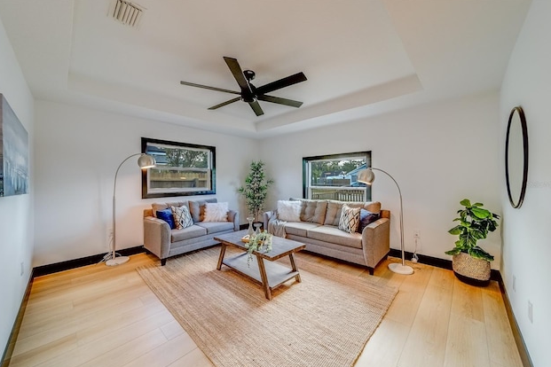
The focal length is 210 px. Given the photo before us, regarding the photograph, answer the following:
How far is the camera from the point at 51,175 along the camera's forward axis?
304 cm

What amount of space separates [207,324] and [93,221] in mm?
2773

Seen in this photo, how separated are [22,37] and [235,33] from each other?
1677mm

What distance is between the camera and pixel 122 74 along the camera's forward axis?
2696mm

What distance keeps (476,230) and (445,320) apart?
1229mm

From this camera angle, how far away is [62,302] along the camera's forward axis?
2252 mm

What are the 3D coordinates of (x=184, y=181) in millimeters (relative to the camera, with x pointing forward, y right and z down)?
(4509, -1905, -46)

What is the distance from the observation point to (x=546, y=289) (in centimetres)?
124

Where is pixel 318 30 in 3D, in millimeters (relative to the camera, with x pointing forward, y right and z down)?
(1909, 379, -1357)

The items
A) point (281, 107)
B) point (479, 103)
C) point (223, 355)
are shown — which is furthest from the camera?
point (281, 107)

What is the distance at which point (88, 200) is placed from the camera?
333 centimetres

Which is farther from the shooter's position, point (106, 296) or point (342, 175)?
point (342, 175)

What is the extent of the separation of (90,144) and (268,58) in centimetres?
308

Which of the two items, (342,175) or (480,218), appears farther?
(342,175)

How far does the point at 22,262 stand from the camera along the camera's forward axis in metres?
2.18

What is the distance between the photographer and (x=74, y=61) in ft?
7.76

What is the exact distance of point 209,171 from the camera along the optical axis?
16.0 ft

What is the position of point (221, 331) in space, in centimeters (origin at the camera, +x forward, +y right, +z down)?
(182, -46, 127)

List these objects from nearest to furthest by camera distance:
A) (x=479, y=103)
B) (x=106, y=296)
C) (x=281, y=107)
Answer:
(x=106, y=296), (x=479, y=103), (x=281, y=107)

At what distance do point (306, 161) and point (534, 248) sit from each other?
367 centimetres

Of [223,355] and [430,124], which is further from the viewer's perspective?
[430,124]

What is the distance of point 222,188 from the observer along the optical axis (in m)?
5.08

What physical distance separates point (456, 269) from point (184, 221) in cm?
398
